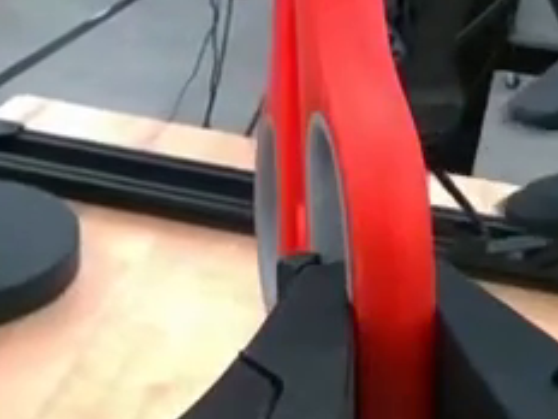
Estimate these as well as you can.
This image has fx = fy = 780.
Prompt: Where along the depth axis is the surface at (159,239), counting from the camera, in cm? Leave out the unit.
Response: 61.3

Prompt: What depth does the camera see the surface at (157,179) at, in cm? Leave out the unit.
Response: 67.3

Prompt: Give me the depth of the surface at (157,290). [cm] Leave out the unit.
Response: 55.7

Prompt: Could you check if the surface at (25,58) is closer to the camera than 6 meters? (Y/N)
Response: Y

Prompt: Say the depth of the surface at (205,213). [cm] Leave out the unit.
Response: 63.3

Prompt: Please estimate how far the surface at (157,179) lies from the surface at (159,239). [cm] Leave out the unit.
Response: 7.9

